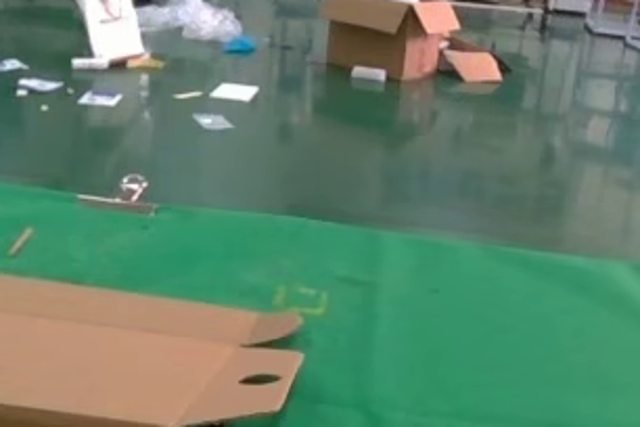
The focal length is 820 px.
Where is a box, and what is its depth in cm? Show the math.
Position in the image: (392, 36)
Edge pixels: (328, 31), (439, 42)
Apparent size = √((439 − 328)² + (42 − 31)²) = 112 px
True size ≈ 55.6 cm
Depth = focal length × true size / apparent size = 820 × 55.6 / 112 = 407.1 cm
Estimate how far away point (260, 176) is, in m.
2.916
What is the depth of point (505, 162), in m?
3.313
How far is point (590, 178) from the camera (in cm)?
321.5
